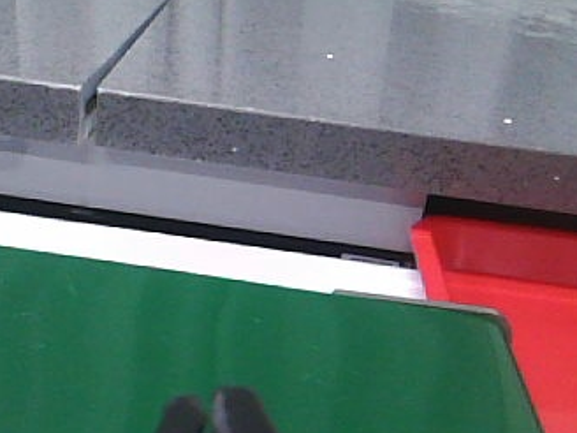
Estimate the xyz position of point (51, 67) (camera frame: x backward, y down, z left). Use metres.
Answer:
(-0.555, -0.097, 0.154)

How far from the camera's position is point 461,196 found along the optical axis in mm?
549

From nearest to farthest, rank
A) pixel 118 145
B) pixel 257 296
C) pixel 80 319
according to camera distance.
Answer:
pixel 80 319
pixel 257 296
pixel 118 145

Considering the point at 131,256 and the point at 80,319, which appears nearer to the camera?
the point at 80,319

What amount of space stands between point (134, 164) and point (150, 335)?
0.240 metres

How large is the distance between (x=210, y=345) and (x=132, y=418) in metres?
0.055

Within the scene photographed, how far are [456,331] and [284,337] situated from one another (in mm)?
77

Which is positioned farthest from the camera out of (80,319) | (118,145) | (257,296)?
(118,145)

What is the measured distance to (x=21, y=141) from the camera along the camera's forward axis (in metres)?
0.551

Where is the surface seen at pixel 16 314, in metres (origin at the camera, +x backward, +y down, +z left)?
(-0.338, 0.039, 0.109)

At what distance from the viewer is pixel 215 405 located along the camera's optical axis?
4.30 inches

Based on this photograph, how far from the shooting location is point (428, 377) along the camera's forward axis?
0.346m

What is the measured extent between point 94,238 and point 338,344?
249mm

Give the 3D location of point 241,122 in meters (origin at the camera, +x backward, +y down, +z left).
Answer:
(-0.533, -0.058, 0.029)

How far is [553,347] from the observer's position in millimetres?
514

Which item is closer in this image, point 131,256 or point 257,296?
point 257,296

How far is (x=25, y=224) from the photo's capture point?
0.557 metres

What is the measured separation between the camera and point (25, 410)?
28.8cm

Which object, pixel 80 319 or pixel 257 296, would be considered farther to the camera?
pixel 257 296

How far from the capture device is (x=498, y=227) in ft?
1.859

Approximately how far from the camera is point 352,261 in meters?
0.580

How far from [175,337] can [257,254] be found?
23.1 cm

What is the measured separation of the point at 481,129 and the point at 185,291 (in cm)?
26.3
